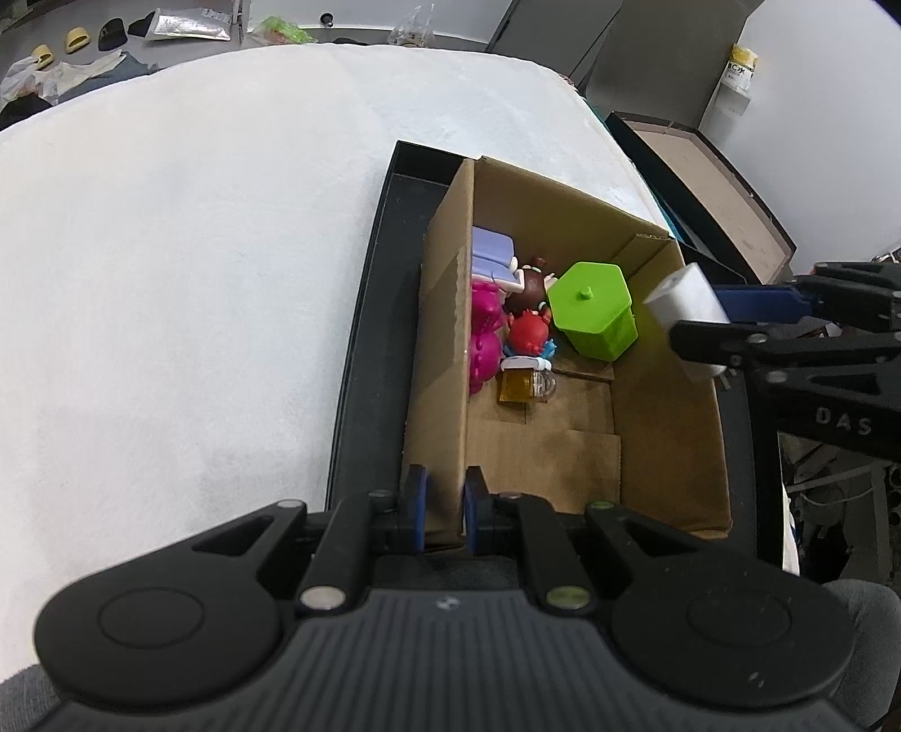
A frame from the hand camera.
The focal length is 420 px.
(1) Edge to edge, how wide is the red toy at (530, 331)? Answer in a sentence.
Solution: The physical width of the red toy at (530, 331) comes out to 0.026 m.
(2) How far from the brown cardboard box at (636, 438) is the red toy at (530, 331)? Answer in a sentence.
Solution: A straight line from the red toy at (530, 331) to the brown cardboard box at (636, 438) would be 0.106 m long.
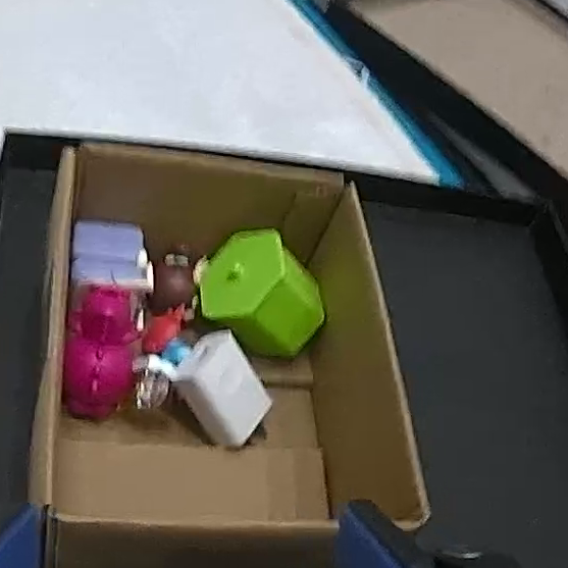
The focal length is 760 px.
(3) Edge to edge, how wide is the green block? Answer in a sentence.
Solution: The physical width of the green block comes out to 0.073 m.
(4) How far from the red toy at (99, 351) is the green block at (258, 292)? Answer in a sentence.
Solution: A straight line from the green block at (258, 292) to the red toy at (99, 351) would be 0.090 m long.
